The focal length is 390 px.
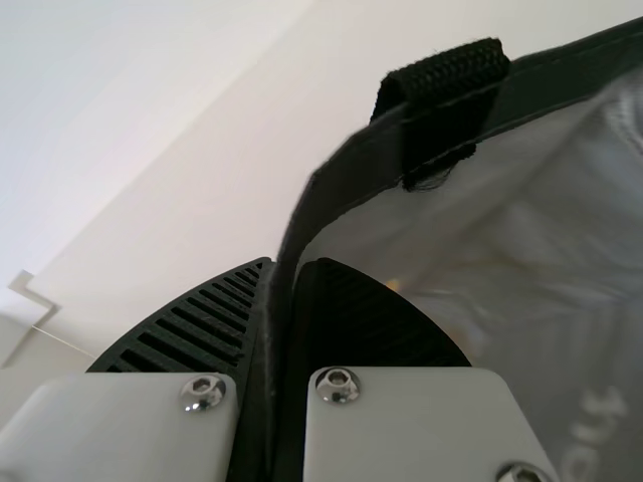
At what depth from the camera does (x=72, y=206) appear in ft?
1.551

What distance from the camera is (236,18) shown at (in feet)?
1.197

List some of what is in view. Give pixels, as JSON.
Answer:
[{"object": "bag", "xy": [347, 181]}]

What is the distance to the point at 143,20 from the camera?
376 mm

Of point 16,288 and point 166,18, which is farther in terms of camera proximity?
point 16,288

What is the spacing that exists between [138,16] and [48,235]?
0.976 feet

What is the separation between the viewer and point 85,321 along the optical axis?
0.553 metres

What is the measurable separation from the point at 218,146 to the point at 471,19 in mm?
272

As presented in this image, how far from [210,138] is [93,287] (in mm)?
279

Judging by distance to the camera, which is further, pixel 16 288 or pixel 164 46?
pixel 16 288

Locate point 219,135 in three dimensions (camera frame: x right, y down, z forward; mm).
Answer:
(-108, -106, 415)

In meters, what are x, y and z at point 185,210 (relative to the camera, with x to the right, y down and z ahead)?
(-0.159, -0.028, 0.458)

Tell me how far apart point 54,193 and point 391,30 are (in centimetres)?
42.3

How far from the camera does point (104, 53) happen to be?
15.47 inches

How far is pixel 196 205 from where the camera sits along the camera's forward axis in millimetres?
454

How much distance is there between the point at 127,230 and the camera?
1.572 ft

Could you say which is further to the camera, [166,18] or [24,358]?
[24,358]

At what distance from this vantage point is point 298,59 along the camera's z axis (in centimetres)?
37.3
